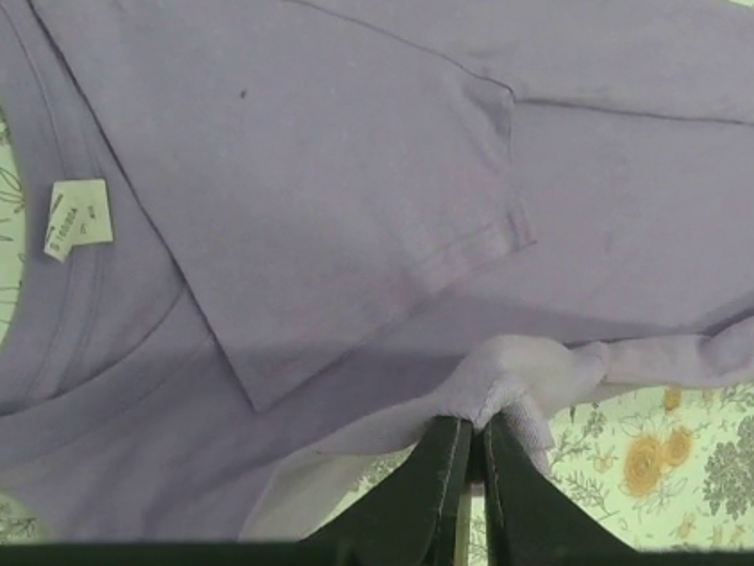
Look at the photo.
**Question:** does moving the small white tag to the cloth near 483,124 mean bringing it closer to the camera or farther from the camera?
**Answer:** farther

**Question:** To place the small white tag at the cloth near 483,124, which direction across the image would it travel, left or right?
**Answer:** right

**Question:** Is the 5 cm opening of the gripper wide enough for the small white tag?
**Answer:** yes

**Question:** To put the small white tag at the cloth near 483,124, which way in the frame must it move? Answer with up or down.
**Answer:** up

